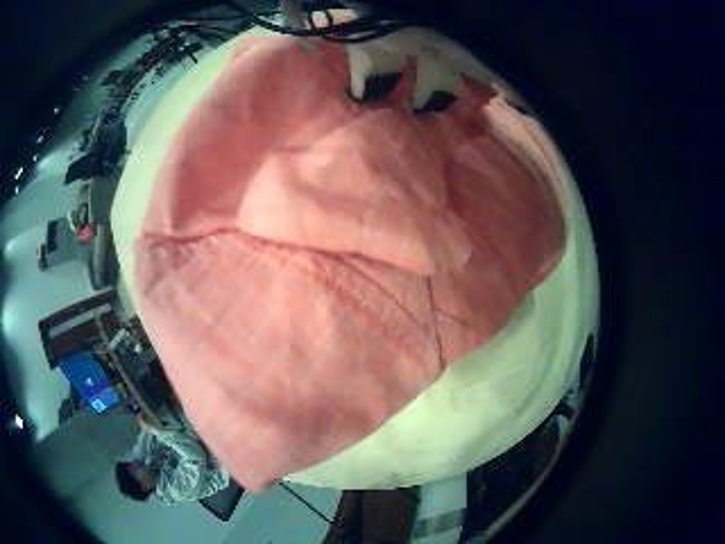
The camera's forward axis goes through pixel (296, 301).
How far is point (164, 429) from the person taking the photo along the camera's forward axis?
2.110 feet

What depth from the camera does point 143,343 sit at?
5.002 ft

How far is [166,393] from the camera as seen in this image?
1.274 m
